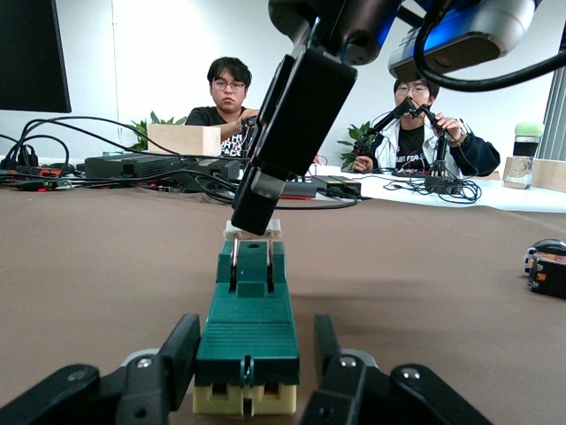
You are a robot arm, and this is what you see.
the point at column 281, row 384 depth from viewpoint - 144 millimeters
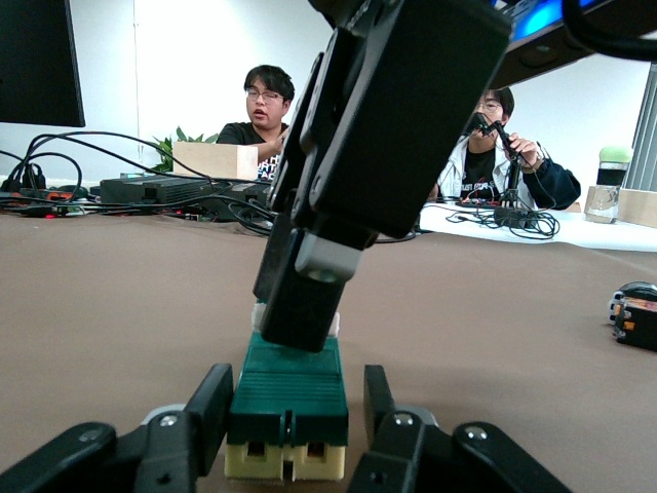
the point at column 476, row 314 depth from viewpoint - 332 millimeters
